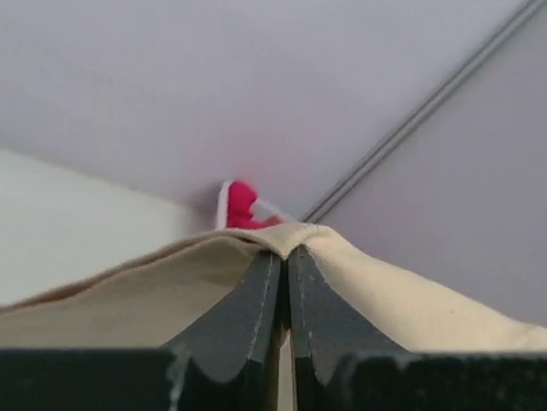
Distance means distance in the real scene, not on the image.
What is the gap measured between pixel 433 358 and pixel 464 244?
105.0cm

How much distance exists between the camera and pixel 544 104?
952 millimetres

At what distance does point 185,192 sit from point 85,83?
0.324m

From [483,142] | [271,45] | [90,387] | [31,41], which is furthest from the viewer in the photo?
[483,142]

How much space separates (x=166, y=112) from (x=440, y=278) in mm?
607

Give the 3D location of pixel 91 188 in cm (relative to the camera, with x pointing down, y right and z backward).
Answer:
(-2.9, -30.8, -90.6)

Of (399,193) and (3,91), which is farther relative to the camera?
(399,193)

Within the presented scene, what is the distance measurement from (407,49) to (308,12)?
0.227 meters

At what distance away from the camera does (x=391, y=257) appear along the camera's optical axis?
3.755 feet

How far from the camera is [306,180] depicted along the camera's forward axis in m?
1.191

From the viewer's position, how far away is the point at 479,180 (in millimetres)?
1022

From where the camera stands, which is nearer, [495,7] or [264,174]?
[495,7]

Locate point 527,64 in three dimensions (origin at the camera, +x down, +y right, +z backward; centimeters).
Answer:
(-26.6, 47.7, -98.8)

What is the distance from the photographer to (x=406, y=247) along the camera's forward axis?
1119 mm

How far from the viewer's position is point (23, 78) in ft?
2.660

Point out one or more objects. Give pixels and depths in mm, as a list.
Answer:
- tan cloth (423, 298): 226 mm

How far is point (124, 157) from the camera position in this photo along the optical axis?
98.8cm

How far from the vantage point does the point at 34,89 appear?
0.830 m
